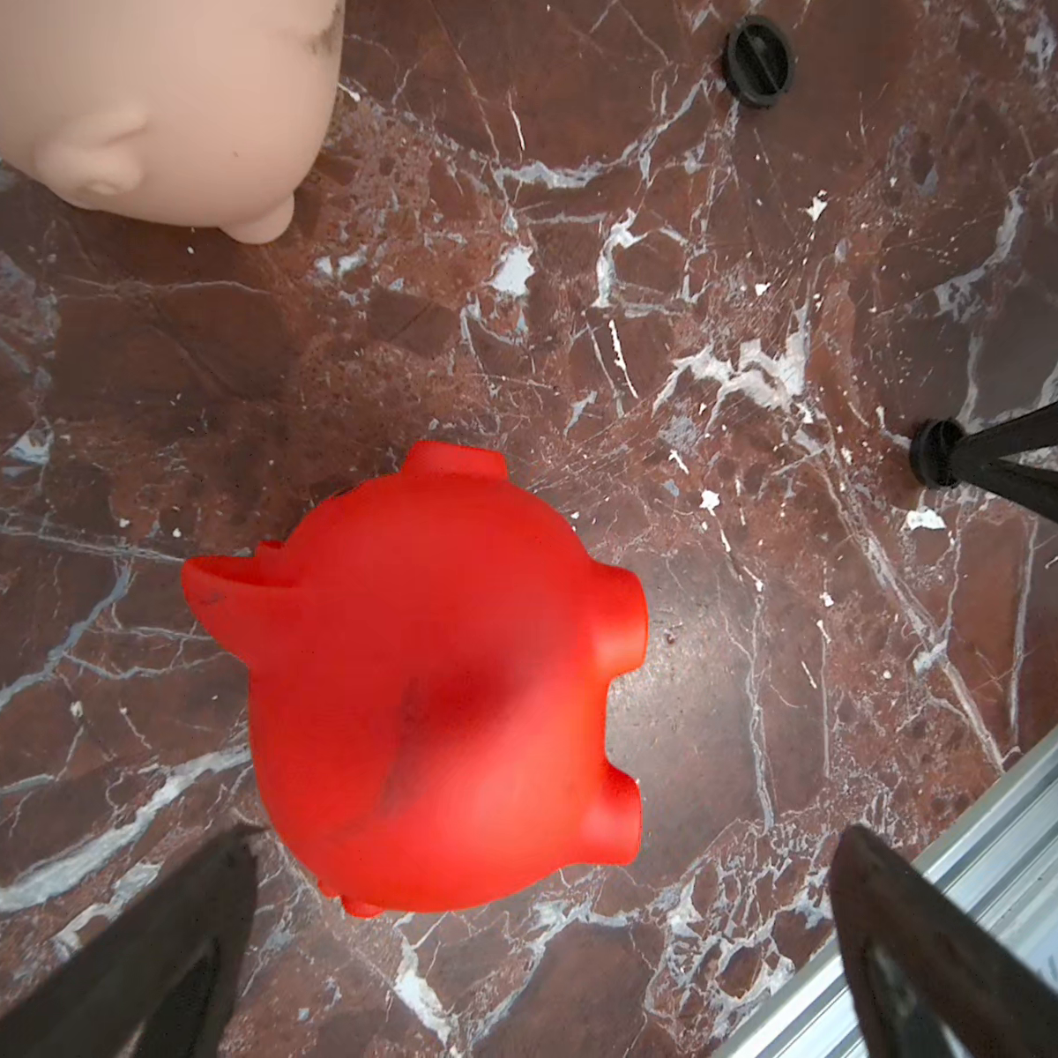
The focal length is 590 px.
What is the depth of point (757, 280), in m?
0.274
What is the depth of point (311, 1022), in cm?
21.9
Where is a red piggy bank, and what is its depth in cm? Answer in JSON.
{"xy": [438, 677], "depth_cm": 13.0}
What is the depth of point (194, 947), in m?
0.080
